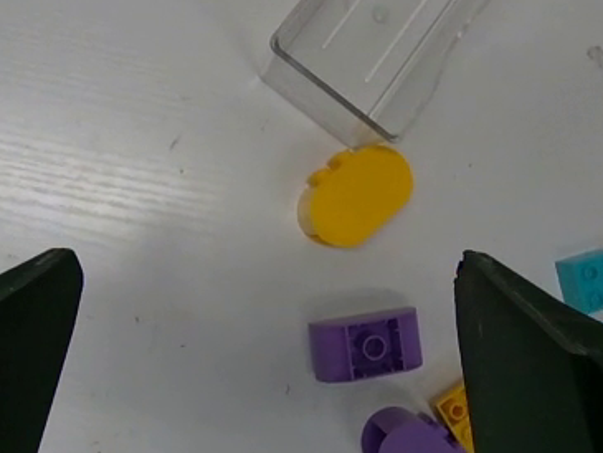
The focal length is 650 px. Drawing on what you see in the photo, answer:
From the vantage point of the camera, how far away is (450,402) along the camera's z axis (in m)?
0.374

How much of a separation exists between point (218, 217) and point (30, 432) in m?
0.242

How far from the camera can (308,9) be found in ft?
1.228

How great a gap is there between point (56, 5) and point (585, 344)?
0.335 meters

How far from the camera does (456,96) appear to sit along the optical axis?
394 mm

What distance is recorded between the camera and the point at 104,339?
348 millimetres

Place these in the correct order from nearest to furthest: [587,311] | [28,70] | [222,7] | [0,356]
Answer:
[0,356], [28,70], [222,7], [587,311]

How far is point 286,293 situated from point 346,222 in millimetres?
56

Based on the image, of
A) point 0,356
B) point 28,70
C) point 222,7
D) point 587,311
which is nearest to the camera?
point 0,356

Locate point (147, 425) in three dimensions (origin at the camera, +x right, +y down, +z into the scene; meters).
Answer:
(-0.083, 0.107, 0.353)

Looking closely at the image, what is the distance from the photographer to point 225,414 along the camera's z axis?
362 millimetres

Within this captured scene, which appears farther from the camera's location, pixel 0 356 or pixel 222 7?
pixel 222 7

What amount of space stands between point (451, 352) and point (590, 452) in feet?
1.055

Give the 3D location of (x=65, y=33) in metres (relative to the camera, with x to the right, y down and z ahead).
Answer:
(-0.129, -0.105, 0.344)

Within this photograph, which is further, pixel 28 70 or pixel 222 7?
pixel 222 7

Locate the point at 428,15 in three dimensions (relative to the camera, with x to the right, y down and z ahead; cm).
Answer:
(7.7, -12.8, 39.0)

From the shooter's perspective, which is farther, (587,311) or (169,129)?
(587,311)

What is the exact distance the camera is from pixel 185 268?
0.358 metres

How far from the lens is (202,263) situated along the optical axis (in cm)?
35.9

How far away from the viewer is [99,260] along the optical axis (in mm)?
348

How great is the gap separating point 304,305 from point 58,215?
144 millimetres

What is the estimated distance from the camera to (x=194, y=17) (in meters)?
0.359

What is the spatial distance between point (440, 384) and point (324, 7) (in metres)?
0.231
